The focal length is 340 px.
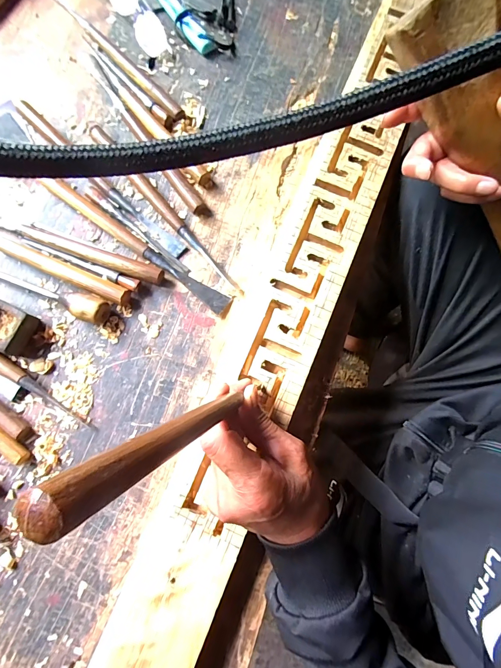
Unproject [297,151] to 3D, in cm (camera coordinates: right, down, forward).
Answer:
(5.7, -22.2, 41.2)

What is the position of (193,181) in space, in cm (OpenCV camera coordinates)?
(-6.6, -17.8, 39.6)

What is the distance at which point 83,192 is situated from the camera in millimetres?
391

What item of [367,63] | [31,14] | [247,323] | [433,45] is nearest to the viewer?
[433,45]

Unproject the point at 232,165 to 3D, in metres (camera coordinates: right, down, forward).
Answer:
(-0.022, -0.201, 0.405)

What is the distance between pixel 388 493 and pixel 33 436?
0.391 meters

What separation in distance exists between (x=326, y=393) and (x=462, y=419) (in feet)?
0.531

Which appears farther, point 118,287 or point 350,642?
point 118,287

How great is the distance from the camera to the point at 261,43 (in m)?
0.441

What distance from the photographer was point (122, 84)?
16.28 inches

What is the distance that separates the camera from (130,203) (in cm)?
39.7

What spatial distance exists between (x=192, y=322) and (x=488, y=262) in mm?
331

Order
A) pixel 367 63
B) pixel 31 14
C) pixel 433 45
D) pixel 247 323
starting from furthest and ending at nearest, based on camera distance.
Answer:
1. pixel 31 14
2. pixel 367 63
3. pixel 247 323
4. pixel 433 45

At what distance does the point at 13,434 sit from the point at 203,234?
285mm

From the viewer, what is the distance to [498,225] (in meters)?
0.323

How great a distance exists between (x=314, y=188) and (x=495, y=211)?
0.172 meters

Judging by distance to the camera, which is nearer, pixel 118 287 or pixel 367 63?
pixel 118 287

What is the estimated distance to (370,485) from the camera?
1.347 feet

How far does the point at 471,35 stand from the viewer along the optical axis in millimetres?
236

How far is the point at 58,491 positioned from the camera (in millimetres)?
88

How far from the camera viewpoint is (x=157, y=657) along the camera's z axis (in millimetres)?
283

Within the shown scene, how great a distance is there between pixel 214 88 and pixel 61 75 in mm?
191

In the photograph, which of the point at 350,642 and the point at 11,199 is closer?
the point at 350,642
